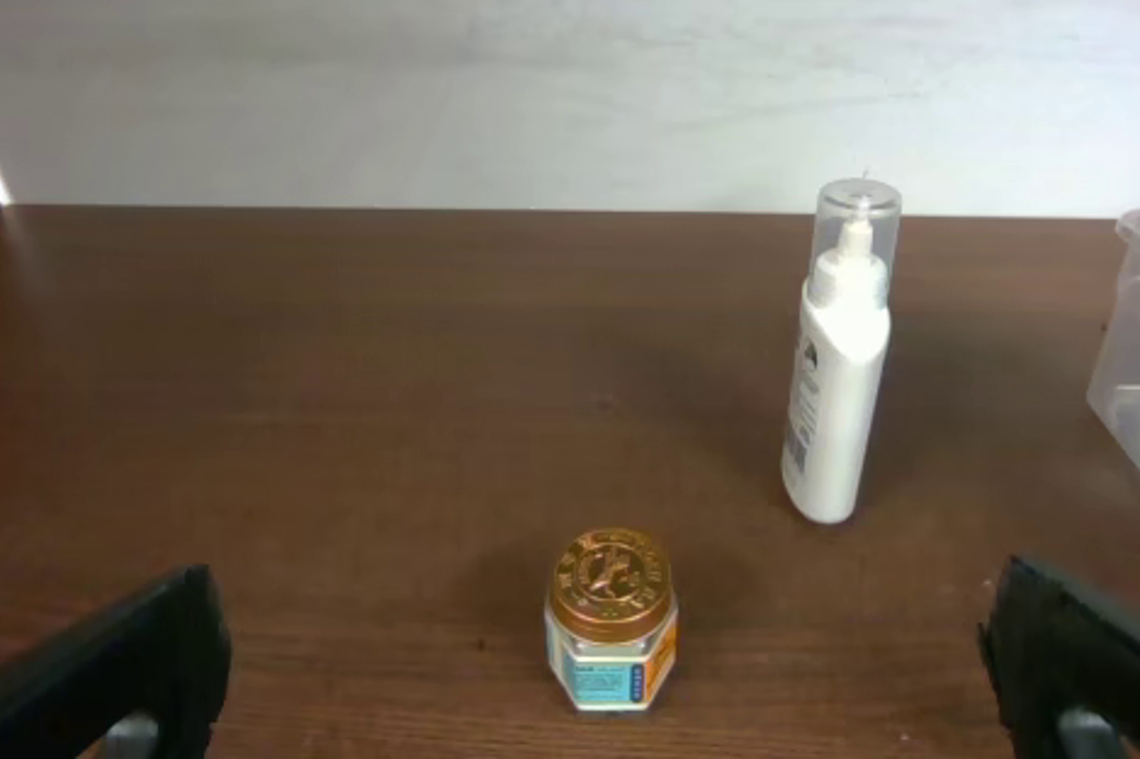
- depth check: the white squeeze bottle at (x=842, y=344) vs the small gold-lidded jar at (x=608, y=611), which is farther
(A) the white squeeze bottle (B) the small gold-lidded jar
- (A)
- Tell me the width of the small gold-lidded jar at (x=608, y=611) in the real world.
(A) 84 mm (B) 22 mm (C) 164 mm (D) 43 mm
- (D)
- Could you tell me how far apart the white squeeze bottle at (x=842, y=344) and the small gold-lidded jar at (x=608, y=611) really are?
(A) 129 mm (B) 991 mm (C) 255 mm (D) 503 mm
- (A)
